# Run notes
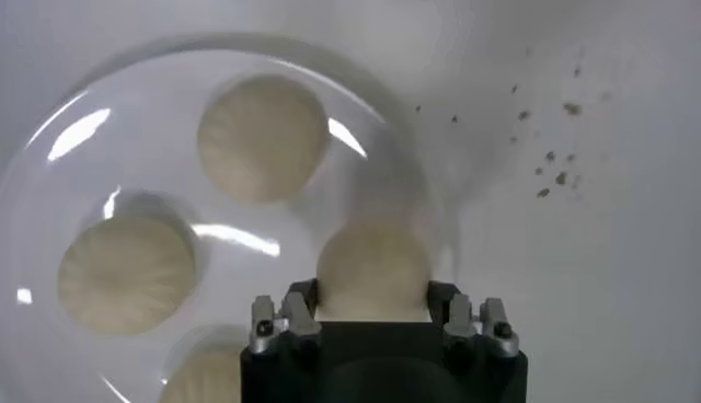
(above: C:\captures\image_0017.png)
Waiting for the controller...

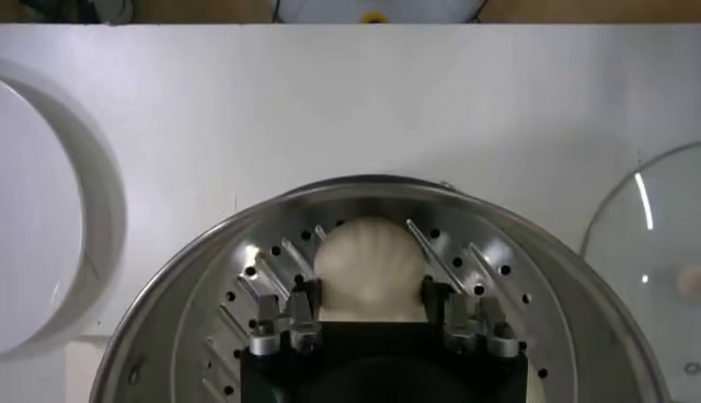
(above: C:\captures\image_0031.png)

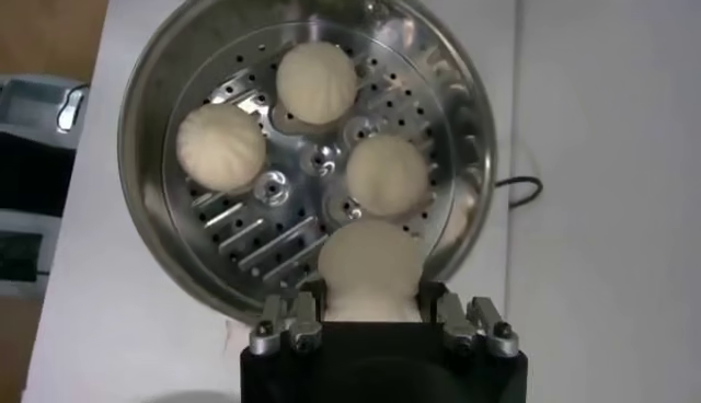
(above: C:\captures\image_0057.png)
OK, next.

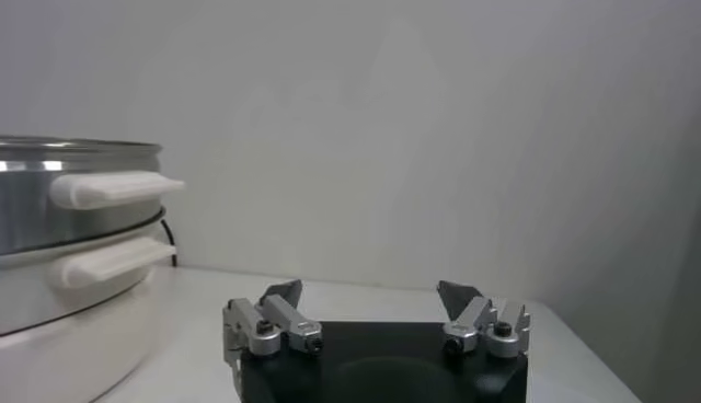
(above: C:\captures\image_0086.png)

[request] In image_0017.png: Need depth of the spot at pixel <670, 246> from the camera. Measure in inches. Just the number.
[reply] 12.7
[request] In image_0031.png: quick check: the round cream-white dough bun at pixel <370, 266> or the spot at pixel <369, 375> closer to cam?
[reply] spot at pixel <369, 375>
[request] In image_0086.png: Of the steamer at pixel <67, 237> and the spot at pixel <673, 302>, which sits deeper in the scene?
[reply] spot at pixel <673, 302>
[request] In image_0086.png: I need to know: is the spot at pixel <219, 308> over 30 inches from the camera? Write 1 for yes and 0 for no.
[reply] 0
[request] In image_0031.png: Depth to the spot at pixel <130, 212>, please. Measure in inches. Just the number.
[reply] 15.4
